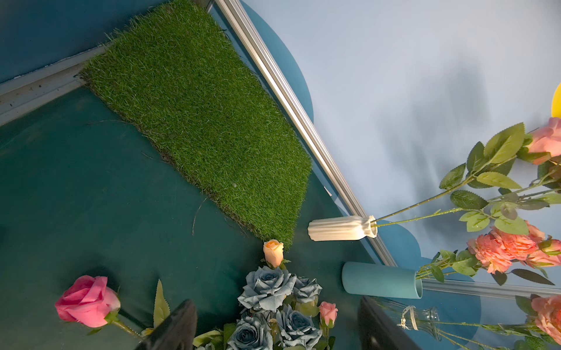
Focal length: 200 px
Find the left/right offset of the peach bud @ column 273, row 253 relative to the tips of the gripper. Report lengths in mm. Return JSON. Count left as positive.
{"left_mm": 7}
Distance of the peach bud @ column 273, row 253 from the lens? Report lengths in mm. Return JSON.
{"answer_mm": 413}
